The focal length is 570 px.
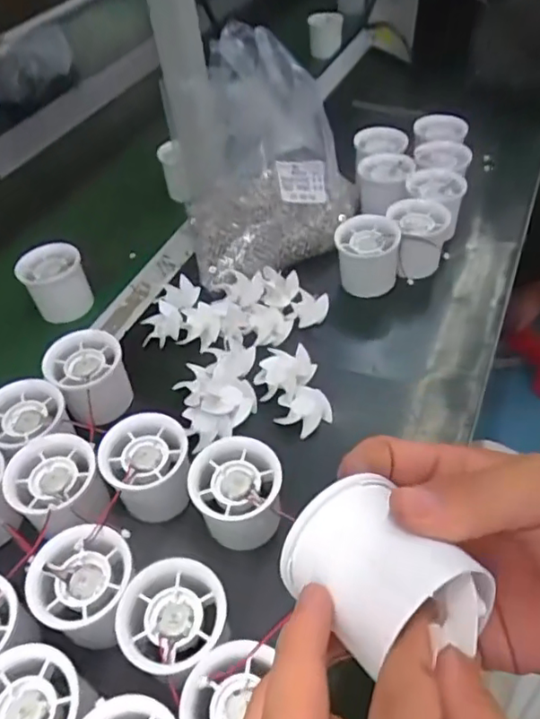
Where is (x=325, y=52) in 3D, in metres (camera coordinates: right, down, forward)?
(0.094, -0.522, 0.967)

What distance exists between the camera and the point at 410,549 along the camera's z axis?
0.611 ft

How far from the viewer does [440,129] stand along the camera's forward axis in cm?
62.6

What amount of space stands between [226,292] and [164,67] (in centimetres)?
20.4

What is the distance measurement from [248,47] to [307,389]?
284 mm

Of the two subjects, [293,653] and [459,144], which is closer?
[293,653]

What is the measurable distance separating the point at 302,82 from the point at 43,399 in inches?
12.96

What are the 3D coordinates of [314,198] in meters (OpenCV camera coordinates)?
(0.043, -0.156, 0.551)

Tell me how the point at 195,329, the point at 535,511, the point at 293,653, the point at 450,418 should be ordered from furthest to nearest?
the point at 195,329 → the point at 450,418 → the point at 535,511 → the point at 293,653

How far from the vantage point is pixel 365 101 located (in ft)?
2.563

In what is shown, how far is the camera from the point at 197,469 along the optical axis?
1.152 ft

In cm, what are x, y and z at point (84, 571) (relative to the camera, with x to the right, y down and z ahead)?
(-10.6, 12.1, 32.4)

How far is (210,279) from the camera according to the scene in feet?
1.749

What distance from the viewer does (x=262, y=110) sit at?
0.507 m

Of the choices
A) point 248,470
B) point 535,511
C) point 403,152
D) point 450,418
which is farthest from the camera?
point 403,152

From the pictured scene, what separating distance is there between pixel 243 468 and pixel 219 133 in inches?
13.31

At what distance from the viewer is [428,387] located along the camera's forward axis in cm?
45.0

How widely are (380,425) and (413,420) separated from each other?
0.025 m

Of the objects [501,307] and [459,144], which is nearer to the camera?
[501,307]

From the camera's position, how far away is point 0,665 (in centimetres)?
28.4

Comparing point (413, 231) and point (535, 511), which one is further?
point (413, 231)

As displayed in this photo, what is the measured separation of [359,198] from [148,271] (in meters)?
0.233

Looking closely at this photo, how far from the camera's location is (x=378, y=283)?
517 mm
